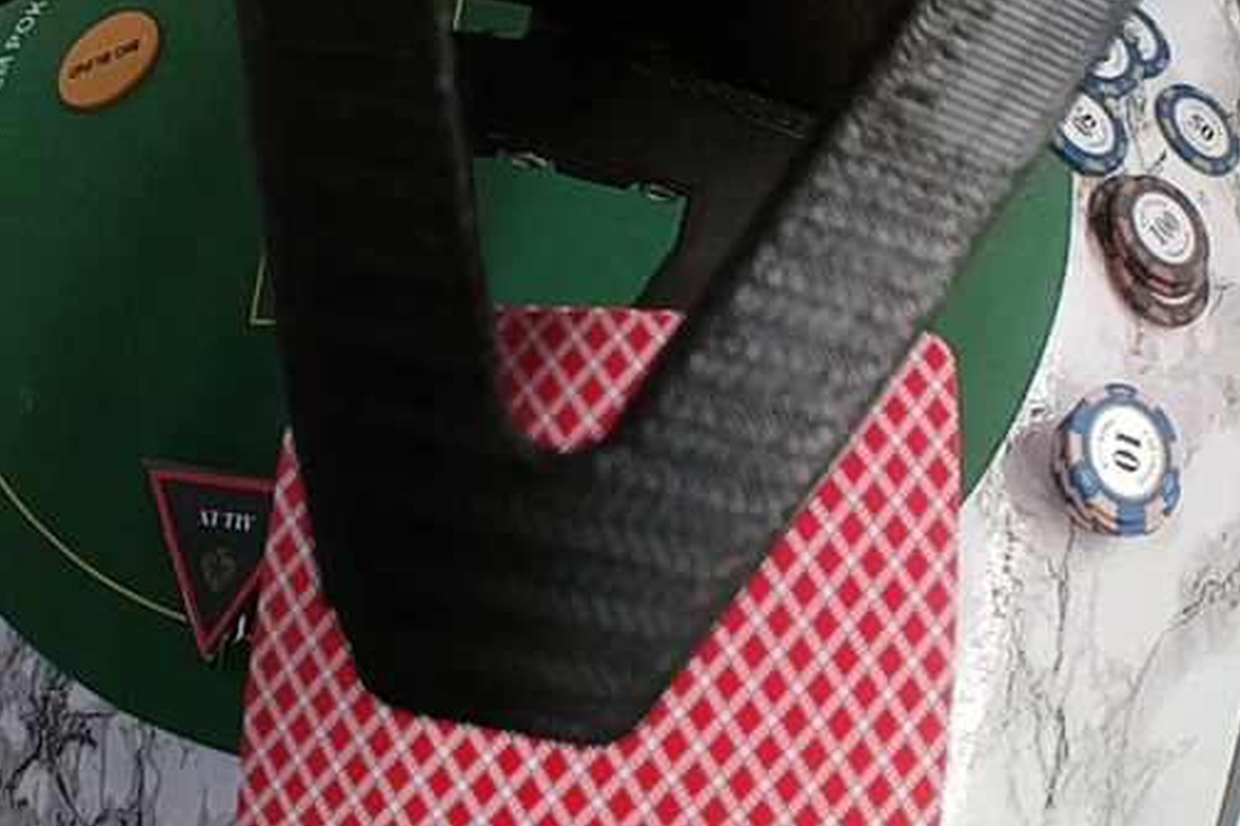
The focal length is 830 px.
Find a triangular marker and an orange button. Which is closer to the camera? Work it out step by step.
Triangular marker: pixel (218, 551), depth ≈ 23.3 cm
Orange button: pixel (107, 60), depth ≈ 27.5 cm
Depths: 23.3 < 27.5
Closer: triangular marker
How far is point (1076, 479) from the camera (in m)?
0.195
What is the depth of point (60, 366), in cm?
26.1
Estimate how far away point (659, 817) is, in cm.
6.3
